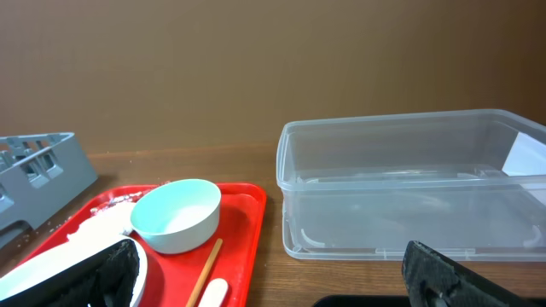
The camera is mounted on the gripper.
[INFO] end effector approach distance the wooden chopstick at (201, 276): 15 centimeters
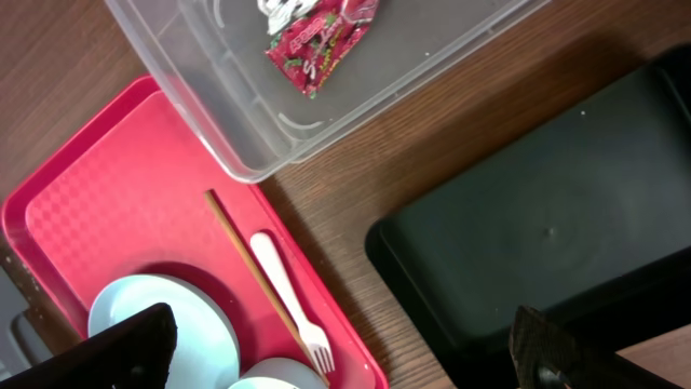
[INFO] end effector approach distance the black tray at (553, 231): 18 centimeters
